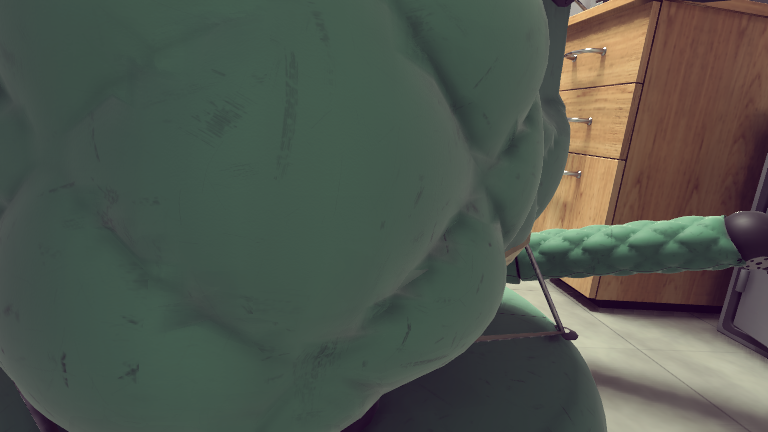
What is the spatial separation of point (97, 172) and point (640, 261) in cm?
75.2

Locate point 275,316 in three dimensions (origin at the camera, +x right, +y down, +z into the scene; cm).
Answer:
(-2.9, 2.7, 11.5)

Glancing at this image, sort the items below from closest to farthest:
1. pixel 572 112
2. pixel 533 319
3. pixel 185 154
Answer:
pixel 185 154, pixel 533 319, pixel 572 112

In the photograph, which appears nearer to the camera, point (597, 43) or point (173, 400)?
point (173, 400)

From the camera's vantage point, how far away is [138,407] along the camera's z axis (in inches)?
4.53

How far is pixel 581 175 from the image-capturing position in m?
1.116

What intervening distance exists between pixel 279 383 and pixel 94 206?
0.231 feet

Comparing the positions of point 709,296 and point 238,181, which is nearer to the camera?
point 238,181

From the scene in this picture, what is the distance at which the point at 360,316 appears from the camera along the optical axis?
0.134 metres

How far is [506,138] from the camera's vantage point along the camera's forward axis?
18.8 centimetres

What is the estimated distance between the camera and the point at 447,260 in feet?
0.549

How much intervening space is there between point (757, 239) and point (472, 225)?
2.180 feet

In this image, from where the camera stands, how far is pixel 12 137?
4.72 inches

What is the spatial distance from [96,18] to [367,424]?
0.750 ft

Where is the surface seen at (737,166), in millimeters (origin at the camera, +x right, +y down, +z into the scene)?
(833, -117, 1024)

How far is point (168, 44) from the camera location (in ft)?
0.333

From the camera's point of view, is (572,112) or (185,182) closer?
(185,182)

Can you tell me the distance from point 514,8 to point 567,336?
333 millimetres

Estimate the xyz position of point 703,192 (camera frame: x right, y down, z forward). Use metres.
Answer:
(0.755, -0.056, 1.027)

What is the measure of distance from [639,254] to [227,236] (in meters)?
0.728

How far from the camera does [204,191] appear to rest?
0.099m

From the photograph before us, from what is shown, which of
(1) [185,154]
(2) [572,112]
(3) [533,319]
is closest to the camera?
(1) [185,154]

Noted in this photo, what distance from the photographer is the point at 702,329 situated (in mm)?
1018
